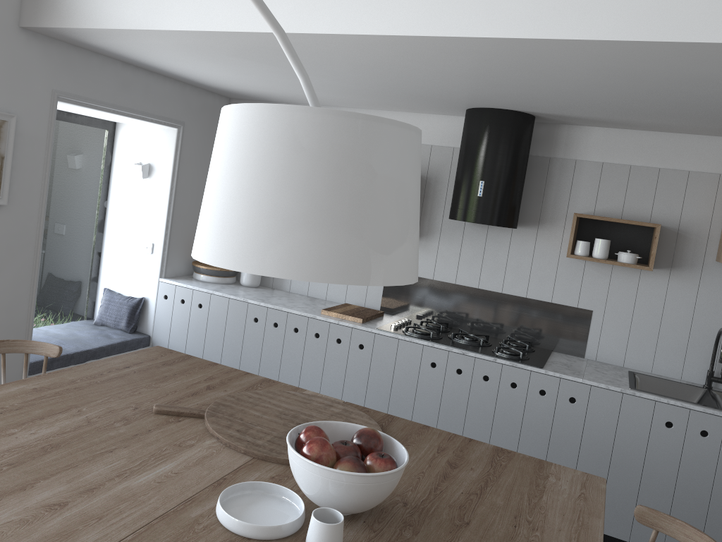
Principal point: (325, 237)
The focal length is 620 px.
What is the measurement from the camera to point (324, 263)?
1031 millimetres

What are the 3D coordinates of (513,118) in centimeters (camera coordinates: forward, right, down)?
(361, 109, -69)

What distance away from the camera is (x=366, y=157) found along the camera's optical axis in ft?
3.46

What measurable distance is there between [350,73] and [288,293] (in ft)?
6.39

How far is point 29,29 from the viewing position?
3.21m

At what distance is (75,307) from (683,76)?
407 cm

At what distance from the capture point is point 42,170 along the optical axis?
3452 millimetres

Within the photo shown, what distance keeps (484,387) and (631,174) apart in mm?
1534

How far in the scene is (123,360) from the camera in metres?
2.52

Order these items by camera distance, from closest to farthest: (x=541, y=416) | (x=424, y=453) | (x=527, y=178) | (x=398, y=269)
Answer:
1. (x=398, y=269)
2. (x=424, y=453)
3. (x=541, y=416)
4. (x=527, y=178)

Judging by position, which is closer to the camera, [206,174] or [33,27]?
[33,27]

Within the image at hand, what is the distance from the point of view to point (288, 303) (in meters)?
4.24

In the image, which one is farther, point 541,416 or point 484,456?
point 541,416

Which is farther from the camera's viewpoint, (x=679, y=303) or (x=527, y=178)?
(x=527, y=178)

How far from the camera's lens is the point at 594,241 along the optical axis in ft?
11.8

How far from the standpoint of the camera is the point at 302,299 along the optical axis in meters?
4.45

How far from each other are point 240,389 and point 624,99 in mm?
2150

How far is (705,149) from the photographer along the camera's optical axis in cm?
354

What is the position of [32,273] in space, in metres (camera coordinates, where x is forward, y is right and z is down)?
(3.50, -1.64, 0.20)

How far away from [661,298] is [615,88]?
61.0 inches

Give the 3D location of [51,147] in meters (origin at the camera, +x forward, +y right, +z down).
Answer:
(3.46, -1.52, -0.50)

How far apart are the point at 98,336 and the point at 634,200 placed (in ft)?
11.6

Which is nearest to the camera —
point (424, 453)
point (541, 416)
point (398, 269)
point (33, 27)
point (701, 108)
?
point (398, 269)
